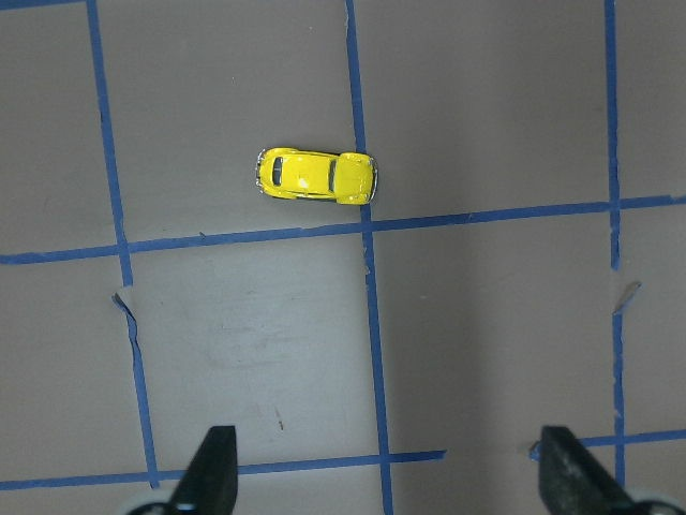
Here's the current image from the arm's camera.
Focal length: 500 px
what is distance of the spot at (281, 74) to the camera 18 in
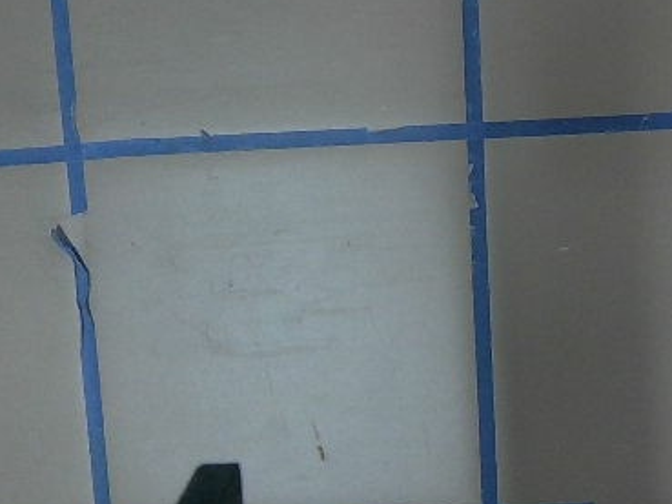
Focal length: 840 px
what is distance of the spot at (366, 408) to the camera 21 in
